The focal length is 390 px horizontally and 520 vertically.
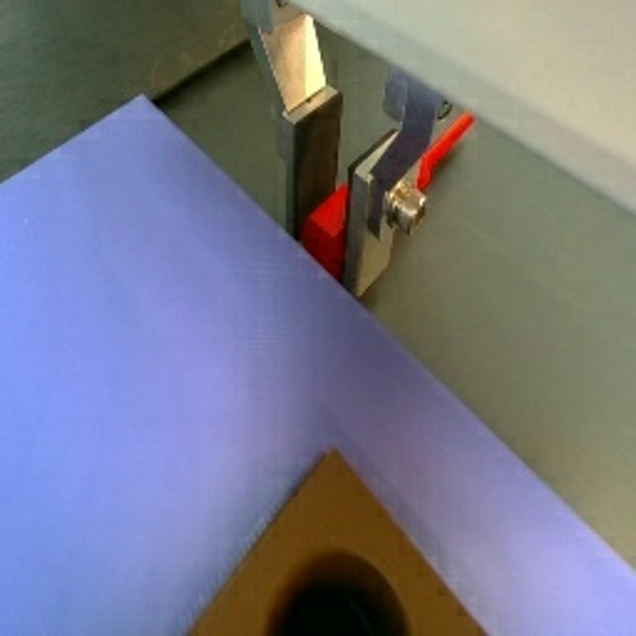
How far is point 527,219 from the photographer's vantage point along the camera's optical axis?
17.0 cm

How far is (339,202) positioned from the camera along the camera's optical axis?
0.479 ft

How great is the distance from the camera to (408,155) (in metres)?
0.105

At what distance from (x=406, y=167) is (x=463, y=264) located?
6.4 cm

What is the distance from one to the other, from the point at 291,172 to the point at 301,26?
0.034m

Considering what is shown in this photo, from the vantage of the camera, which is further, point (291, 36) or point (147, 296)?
point (291, 36)

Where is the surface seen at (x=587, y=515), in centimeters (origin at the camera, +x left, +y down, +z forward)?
(-8.3, 4.4, 11.6)

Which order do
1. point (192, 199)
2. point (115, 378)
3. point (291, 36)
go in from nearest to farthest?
point (115, 378) → point (192, 199) → point (291, 36)

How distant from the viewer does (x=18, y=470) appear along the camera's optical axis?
6.8 cm

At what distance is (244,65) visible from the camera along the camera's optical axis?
22.7cm

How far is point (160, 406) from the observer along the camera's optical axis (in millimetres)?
73

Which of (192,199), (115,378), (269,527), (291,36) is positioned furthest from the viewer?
(291,36)

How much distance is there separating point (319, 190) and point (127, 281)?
3.21 inches

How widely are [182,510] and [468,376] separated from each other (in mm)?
105

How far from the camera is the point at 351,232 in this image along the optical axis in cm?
12.9

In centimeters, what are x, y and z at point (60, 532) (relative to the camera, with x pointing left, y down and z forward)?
(4.1, 2.6, 6.4)

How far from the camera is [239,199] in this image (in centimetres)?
9.7

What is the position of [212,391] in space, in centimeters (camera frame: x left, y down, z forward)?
(1.9, 1.0, 7.5)

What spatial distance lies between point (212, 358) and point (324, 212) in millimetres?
80

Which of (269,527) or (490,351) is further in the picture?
(490,351)

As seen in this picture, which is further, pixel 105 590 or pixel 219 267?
pixel 219 267

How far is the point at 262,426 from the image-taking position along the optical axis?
2.81 inches

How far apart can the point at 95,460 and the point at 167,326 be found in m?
0.023
